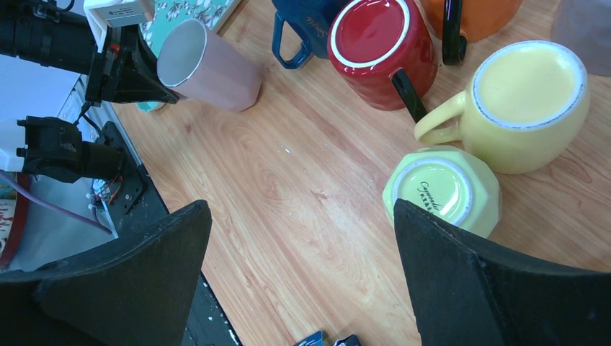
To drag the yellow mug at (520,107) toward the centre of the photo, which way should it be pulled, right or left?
left
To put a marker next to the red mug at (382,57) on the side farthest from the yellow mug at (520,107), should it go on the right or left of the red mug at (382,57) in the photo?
left
